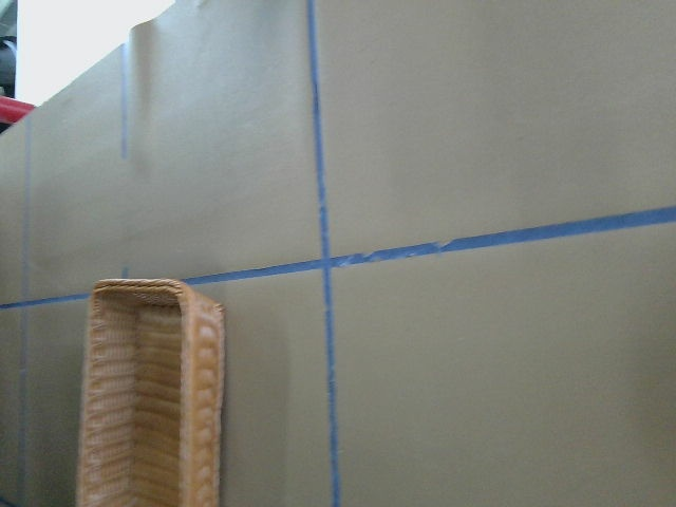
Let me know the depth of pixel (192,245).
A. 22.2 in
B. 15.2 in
A
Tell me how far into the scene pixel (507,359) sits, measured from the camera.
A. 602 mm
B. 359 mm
B
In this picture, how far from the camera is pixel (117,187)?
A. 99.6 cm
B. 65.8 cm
B
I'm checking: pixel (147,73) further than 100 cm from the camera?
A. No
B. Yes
A
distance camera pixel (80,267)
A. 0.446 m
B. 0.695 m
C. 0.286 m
B
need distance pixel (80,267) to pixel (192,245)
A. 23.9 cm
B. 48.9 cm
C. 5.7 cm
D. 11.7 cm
A
